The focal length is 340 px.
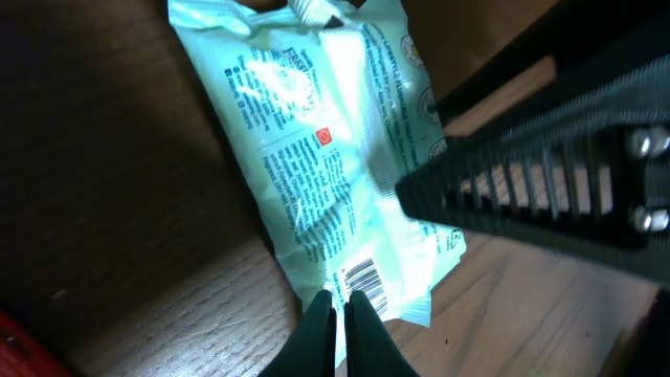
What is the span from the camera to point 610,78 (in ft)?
0.233

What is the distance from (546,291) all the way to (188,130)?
24.7 centimetres

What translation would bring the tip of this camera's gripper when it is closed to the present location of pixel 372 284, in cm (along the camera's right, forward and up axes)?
(1.3, 2.7, 0.0)

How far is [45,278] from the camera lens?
0.088 m

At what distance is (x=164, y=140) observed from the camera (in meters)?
0.103

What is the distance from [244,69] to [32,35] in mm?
53

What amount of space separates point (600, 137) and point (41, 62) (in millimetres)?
144

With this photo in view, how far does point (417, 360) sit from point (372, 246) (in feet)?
0.263

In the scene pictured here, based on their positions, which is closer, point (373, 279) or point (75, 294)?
point (75, 294)

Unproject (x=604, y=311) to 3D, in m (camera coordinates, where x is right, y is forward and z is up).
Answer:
(0.229, 0.288, -0.105)

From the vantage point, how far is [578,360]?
0.853 feet

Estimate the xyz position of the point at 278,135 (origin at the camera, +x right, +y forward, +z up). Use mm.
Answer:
(-17, 102, 16)

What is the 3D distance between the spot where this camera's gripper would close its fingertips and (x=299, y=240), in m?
0.025

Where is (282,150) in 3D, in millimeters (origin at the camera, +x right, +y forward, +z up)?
(-17, 103, 12)

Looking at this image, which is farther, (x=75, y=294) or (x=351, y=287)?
(x=351, y=287)

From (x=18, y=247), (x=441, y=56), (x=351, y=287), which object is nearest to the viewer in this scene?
(x=18, y=247)

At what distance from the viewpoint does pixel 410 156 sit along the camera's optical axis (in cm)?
12.0

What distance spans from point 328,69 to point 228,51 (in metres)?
0.029

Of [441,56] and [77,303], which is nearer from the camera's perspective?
[77,303]

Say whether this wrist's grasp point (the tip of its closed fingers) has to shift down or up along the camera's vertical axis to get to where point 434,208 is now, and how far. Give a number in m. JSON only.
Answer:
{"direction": "up", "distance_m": 0.027}

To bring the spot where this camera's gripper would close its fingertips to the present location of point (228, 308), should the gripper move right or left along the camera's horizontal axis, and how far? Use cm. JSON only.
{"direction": "left", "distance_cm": 3.6}

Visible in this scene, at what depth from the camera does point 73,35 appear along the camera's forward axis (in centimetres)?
9.1

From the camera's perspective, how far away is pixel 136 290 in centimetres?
9.9

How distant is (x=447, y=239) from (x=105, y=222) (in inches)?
4.59

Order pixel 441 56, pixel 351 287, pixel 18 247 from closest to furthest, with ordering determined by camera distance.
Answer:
pixel 18 247 < pixel 351 287 < pixel 441 56

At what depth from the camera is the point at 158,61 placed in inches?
4.03

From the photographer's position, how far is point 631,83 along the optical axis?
0.068m
